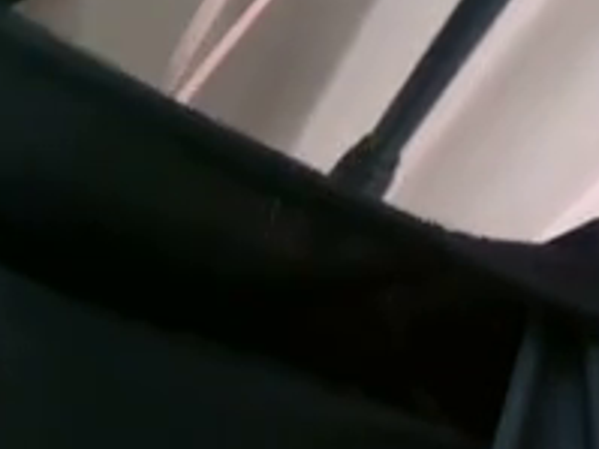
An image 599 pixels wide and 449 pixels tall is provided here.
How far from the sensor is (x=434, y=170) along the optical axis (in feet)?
3.24

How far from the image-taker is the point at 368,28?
0.81 metres

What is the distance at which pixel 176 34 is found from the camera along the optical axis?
962mm

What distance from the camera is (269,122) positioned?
950mm

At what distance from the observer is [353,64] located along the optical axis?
83.5 centimetres

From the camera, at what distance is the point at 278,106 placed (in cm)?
93.2

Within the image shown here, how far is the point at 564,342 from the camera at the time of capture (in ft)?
0.37

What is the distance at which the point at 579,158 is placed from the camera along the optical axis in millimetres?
839

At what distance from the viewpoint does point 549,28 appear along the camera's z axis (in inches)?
32.06
